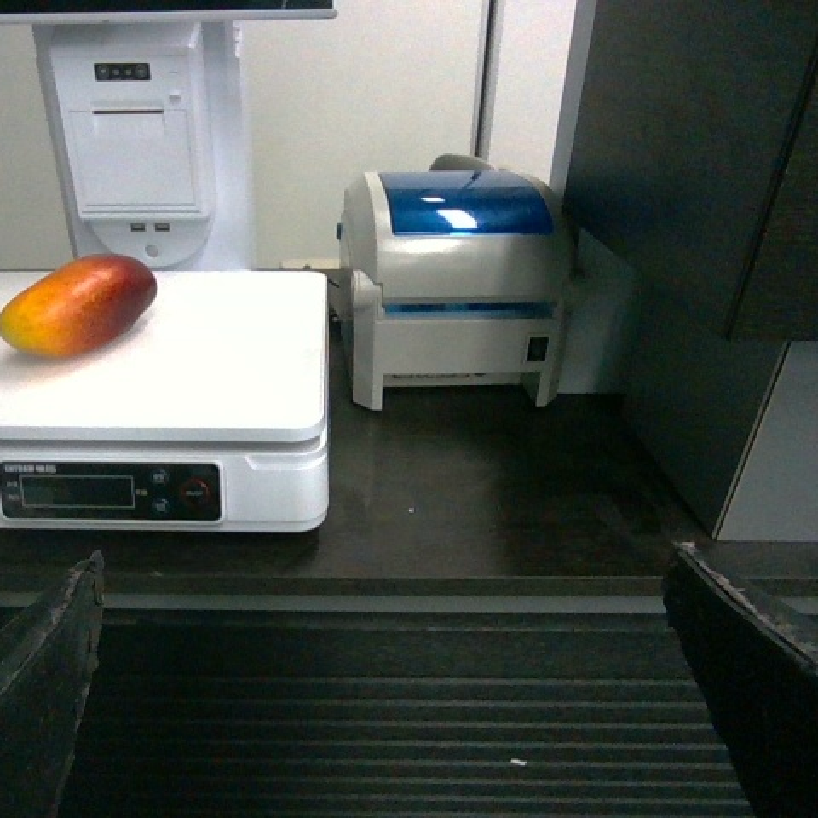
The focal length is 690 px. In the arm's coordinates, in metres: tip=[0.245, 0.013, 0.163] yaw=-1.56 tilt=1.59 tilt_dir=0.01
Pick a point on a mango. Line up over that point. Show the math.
Mango: pixel (77, 307)
Going straight down, the gripper lands: below the picture
Gap right in the picture ~ -0.164 m
Gap up in the picture ~ 0.348 m
Picture right, in the arm's axes = (cos(yaw), sin(yaw)) = (cos(-1.56), sin(-1.56)) = (0.011, -1.000)
Picture up, in the arm's axes = (-sin(yaw), cos(yaw)) = (1.000, 0.011)
Move = gap right * picture right + gap up * picture up = -0.164 * (0.011, -1.000) + 0.348 * (1.000, 0.011) = (0.346, 0.168) m
Goal = tip + move = (0.245, 0.013) + (0.346, 0.168) = (0.591, 0.181) m
Distance to move = sqrt(0.346**2 + 0.168**2) = 0.385 m
Lined up before moving (within 0.02 m)? 0.385 >= 0.02, so no
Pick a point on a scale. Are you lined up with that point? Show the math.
Scale: pixel (96, 384)
Going straight down, the gripper lands: below the picture
Gap right in the picture ~ -0.149 m
Gap up in the picture ~ 0.314 m
Picture right, in the arm's axes = (cos(yaw), sin(yaw)) = (cos(-1.56), sin(-1.56)) = (0.011, -1.000)
Picture up, in the arm's axes = (-sin(yaw), cos(yaw)) = (1.000, 0.011)
Move = gap right * picture right + gap up * picture up = -0.149 * (0.011, -1.000) + 0.314 * (1.000, 0.011) = (0.312, 0.152) m
Goal = tip + move = (0.245, 0.013) + (0.312, 0.152) = (0.557, 0.165) m
Distance to move = sqrt(0.312**2 + 0.152**2) = 0.347 m
Lined up (within 0.02 m)? 0.347 >= 0.02, so no
